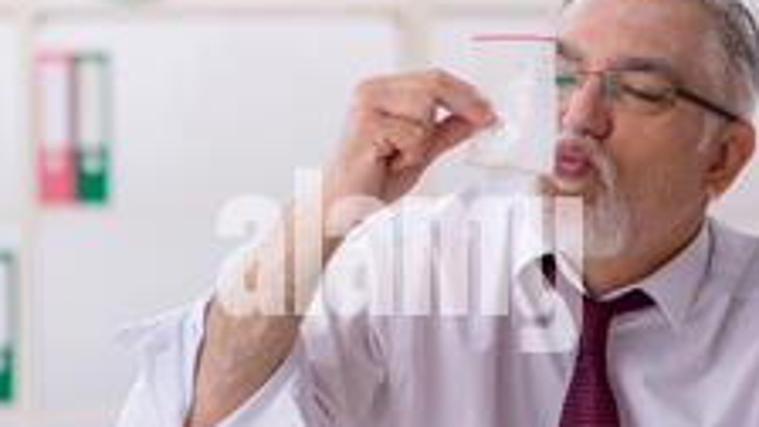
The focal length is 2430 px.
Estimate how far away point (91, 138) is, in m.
4.488
